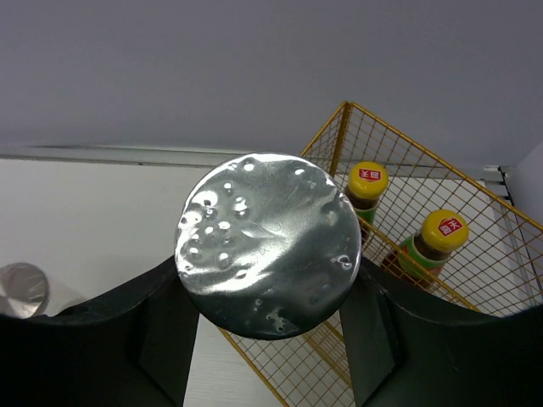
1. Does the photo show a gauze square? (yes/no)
No
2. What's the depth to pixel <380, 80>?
0.443 m
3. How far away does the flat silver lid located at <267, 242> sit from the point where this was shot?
0.097 m
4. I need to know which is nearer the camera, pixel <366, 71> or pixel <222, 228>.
Pixel <222, 228>
